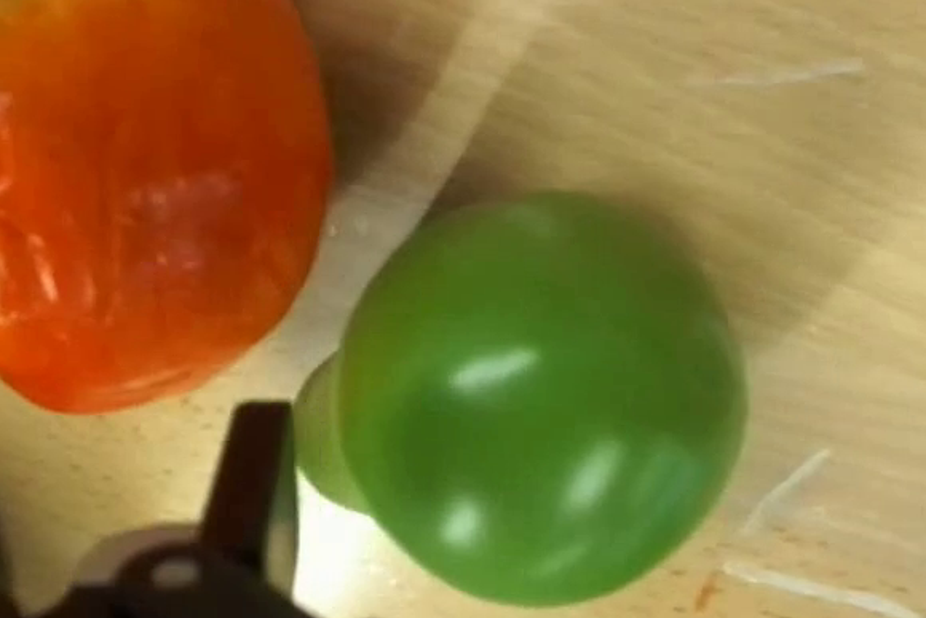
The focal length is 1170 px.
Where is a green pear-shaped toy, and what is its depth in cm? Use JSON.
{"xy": [521, 408], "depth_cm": 16.2}
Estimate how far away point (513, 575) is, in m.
0.176
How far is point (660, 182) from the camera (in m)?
0.196
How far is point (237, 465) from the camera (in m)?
0.140
